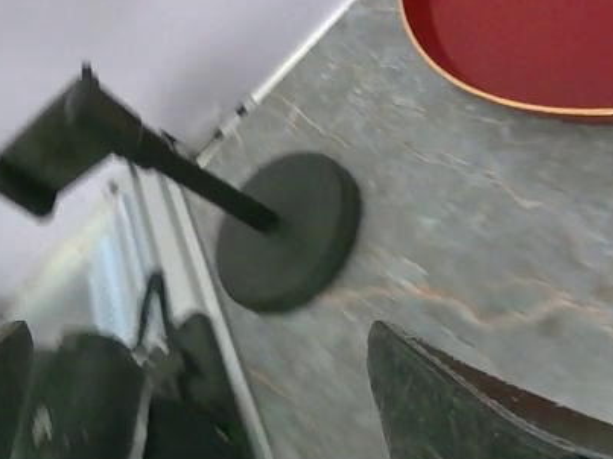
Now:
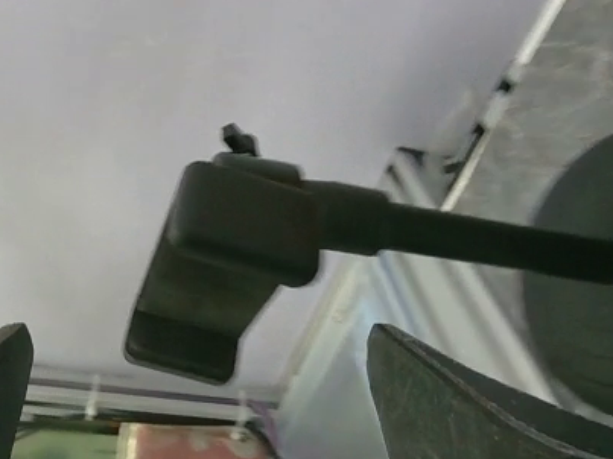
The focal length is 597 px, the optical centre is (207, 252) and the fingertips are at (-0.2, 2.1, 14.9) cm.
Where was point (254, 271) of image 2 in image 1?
[95, 147]
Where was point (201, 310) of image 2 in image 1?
[44, 168]
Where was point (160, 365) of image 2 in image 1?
[8, 197]
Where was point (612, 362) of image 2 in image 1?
[253, 276]
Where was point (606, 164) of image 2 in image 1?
[280, 169]
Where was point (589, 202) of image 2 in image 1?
[267, 187]
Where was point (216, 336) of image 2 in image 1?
[44, 188]
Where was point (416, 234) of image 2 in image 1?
[178, 171]
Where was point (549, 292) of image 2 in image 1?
[234, 231]
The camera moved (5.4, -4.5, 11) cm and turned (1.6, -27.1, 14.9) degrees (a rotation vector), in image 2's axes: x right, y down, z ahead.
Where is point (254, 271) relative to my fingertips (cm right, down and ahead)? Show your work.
In image 1: (95, 147)
Lens distortion: small
Corrected for the turn = (95, 147) rotated by (-1.6, 27.1, -14.9) degrees = (358, 158)
Disparity in y = 158 - 271 = -113 px
Pixels from centre = 158 - 252 = -94 px
Depth = (focal length * move down - pixels from centre * move ahead) / disparity = (597 * (-4.5) - (-94) * 11) / (-113) = (-2686.5 - (-1034)) / (-113) = -1652.5 / (-113) = 14.6 cm
Right of the camera = (x - centre x) * depth / focal length = (254 - 207) * 14.6 / 597 = 1.1 cm
Down from the camera = (y - centre y) * depth / focal length = (271 - 252) * 14.6 / 597 = 0.5 cm
Offset = (right, down, depth) - fingertips = (1.1, 0.5, 14.6) - (-0.2, 2.1, 14.9) = (1.3, -1.6, -0.3) cm
Would closing now pinch that exact spot? maybe
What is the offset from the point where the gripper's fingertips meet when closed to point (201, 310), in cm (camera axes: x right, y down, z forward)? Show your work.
In image 1: (44, 168)
Lens distortion: small
Corrected for the turn = (44, 168) rotated by (-1.6, 27.1, -14.9) degrees = (315, 194)
Disparity in y = 194 - 310 = -116 px
Pixels from centre = 194 - 252 = -58 px
Depth = (focal length * move down - pixels from centre * move ahead) / disparity = (597 * (-4.5) - (-58) * 11) / (-116) = (-2686.5 - (-638)) / (-116) = -2048.5 / (-116) = 17.7 cm
Right of the camera = (x - centre x) * depth / focal length = (201 - 207) * 17.7 / 597 = -0.2 cm
Down from the camera = (y - centre y) * depth / focal length = (310 - 252) * 17.7 / 597 = 1.7 cm
Offset = (right, down, depth) - fingertips = (-0.2, 1.7, 17.7) - (-0.2, 2.1, 14.9) = (0.0, -0.4, 2.8) cm
Would closing now pinch that exact spot? no
